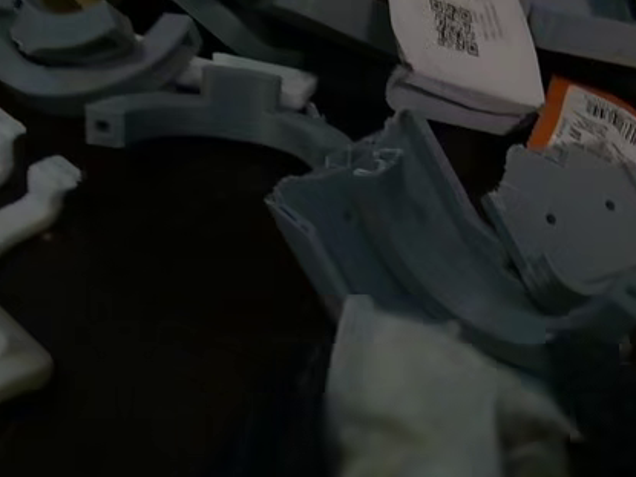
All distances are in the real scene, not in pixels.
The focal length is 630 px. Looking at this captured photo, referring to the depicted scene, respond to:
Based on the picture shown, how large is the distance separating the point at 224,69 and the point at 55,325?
83 millimetres

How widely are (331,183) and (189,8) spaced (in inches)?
3.63

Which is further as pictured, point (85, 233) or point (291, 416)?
point (85, 233)

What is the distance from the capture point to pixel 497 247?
6.07 inches

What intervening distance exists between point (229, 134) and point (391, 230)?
0.205ft

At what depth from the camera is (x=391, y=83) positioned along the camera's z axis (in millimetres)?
166

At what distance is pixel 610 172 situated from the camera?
6.64 inches

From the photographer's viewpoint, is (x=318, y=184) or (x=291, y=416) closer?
(x=291, y=416)

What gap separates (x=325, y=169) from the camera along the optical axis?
0.477 feet

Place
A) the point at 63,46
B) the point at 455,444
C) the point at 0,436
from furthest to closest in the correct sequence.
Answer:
the point at 63,46, the point at 0,436, the point at 455,444

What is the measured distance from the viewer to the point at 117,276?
144 millimetres

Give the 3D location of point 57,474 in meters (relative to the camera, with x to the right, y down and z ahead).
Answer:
(-0.046, 0.042, 0.115)

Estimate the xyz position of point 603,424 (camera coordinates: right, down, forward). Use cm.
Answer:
(3.7, 2.4, 7.7)

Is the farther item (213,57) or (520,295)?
(213,57)

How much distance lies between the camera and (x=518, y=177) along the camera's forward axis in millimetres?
162

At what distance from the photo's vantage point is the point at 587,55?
192 mm

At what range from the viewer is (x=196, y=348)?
13.4cm

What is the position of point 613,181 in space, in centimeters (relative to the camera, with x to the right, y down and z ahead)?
(8.2, -1.6, 16.7)

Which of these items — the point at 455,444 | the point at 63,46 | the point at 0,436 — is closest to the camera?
the point at 455,444

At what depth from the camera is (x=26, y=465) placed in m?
0.115

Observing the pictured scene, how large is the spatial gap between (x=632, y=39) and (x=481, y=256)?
100 mm

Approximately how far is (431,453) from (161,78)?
0.443 ft
